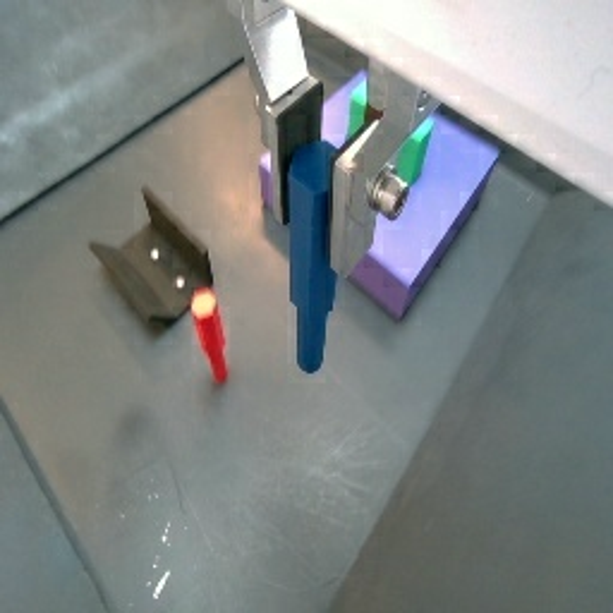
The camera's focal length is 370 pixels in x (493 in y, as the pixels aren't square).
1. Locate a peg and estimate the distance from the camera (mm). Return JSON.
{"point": [312, 278], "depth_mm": 157}
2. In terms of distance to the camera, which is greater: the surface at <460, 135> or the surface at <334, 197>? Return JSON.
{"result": "surface at <460, 135>"}
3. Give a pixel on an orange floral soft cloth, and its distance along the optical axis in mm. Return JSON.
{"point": null, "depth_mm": null}
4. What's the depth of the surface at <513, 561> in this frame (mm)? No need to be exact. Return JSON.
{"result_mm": 242}
